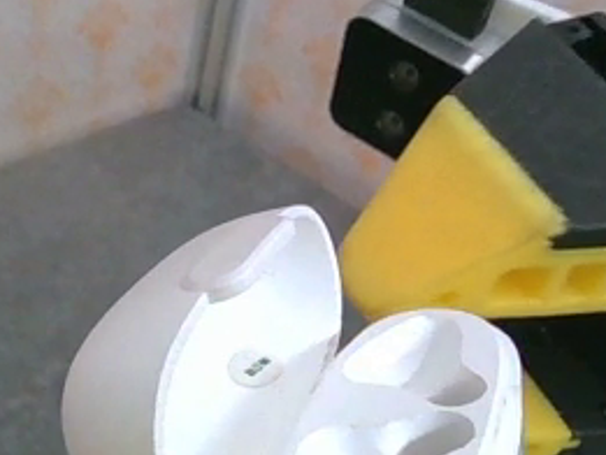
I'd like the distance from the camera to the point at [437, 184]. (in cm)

16 centimeters

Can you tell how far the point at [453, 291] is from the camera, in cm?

15 centimeters

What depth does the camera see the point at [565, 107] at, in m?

0.16 meters

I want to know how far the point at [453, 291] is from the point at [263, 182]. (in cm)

71 centimeters

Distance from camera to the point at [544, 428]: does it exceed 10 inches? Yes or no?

No

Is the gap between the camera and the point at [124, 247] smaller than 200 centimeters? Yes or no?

Yes

